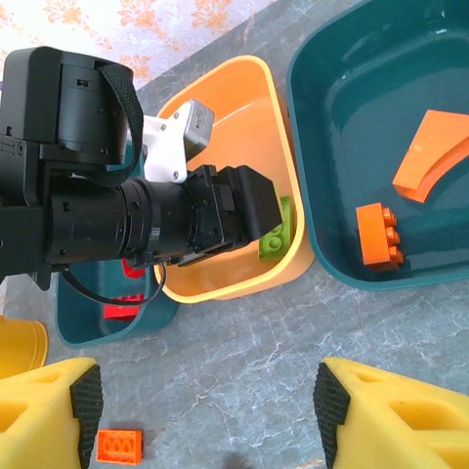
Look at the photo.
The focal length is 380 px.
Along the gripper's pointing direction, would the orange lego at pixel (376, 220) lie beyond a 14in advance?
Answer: no
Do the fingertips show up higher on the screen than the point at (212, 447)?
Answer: yes
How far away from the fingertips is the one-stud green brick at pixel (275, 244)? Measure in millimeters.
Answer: 283
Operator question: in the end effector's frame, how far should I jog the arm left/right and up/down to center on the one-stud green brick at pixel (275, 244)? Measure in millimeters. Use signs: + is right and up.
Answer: (66, -100)
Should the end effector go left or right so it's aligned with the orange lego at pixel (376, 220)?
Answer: right
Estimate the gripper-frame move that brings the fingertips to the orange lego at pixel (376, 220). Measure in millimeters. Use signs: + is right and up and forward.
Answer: (132, -50, 202)
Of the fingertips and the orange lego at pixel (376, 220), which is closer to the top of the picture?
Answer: the orange lego at pixel (376, 220)
